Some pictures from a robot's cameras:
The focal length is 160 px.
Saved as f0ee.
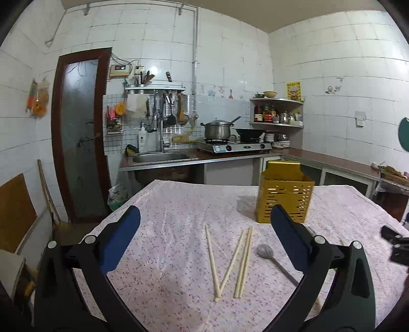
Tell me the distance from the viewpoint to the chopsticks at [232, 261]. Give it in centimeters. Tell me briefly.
Its depth is about 27.0 cm.
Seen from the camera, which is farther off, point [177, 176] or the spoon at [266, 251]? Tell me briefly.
Point [177, 176] sits farther back.
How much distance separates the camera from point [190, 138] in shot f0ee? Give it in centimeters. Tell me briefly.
Close to 168.1 cm.
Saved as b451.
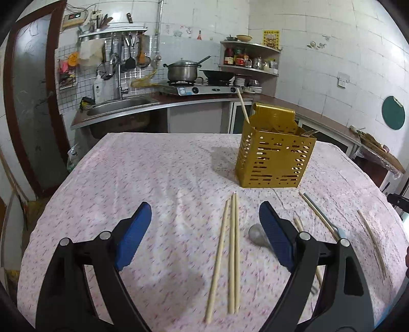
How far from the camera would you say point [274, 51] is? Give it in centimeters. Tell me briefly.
Depth: 143.0 cm.
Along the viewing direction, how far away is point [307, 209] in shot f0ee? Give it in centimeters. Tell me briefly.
I'd say 37.0 cm.
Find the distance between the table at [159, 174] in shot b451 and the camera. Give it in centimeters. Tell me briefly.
Looks like 34.1 cm.
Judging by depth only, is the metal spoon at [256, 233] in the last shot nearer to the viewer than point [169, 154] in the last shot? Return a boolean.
true
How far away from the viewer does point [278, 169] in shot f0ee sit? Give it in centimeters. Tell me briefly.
Estimated at 43.5 cm.
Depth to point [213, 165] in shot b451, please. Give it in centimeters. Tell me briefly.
The camera is 38.5 cm from point [213, 165] in shot b451.
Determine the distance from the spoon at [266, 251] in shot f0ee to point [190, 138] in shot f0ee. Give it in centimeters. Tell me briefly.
Estimated: 149.7 cm.
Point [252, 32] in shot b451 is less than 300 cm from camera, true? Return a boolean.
true
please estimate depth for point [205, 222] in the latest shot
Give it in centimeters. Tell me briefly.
Maybe 24.8 cm.
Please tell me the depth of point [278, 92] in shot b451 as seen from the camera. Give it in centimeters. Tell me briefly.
Close to 169.9 cm.
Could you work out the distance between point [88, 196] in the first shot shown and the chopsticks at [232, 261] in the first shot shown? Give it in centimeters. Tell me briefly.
I get 167.5 cm.
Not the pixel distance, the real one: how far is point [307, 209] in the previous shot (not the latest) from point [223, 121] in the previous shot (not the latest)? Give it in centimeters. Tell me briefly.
It's about 114.6 cm.
